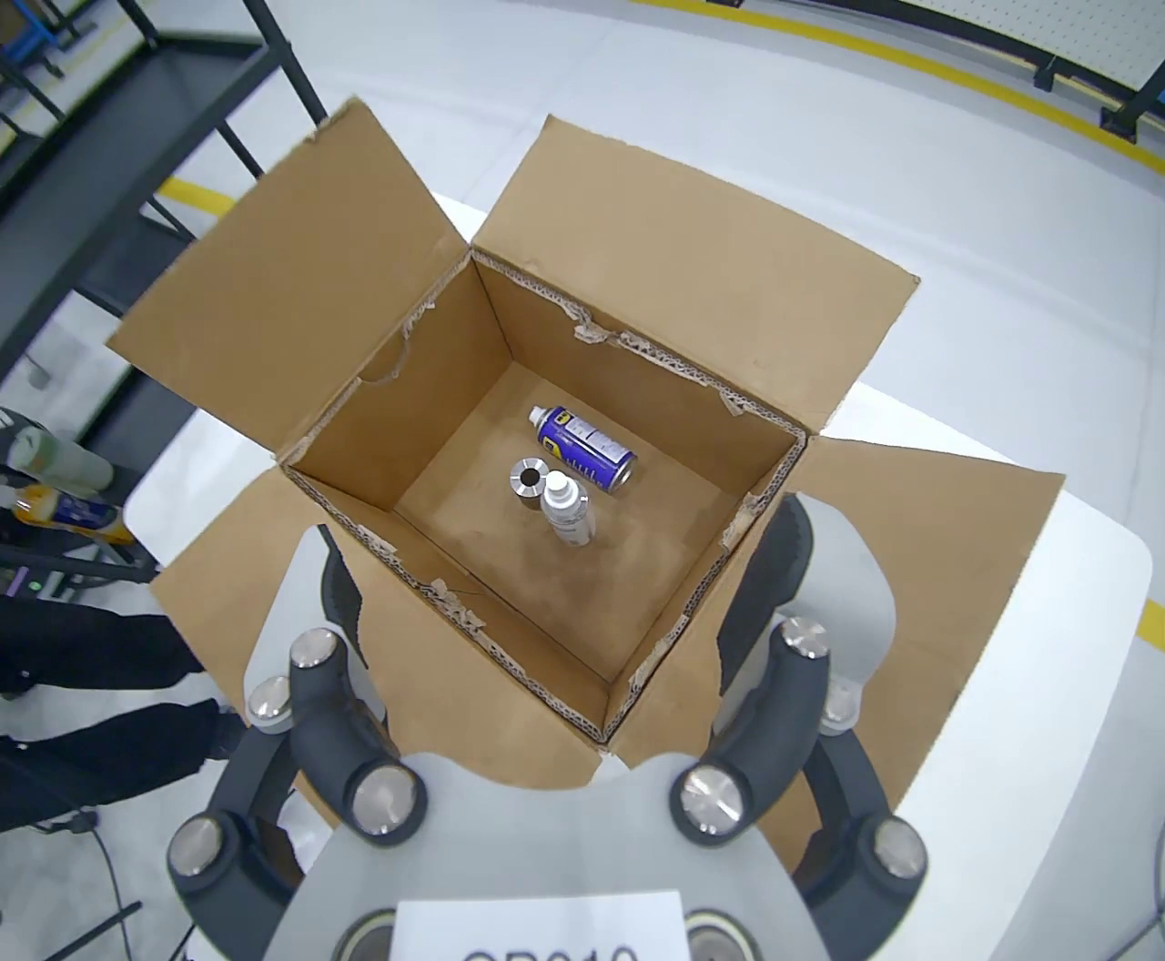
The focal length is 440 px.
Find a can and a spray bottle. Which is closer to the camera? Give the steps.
Can: at (582, 449), depth ≈ 41.2 cm
Spray bottle: at (567, 510), depth ≈ 33.3 cm
Comparison: 33.3 < 41.2
Answer: spray bottle
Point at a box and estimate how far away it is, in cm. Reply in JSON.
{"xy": [637, 301], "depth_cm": 31.6}
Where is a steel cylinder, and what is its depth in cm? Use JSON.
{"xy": [531, 478], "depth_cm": 41.5}
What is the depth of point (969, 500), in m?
0.20
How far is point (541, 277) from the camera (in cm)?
33.8
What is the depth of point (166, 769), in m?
0.70
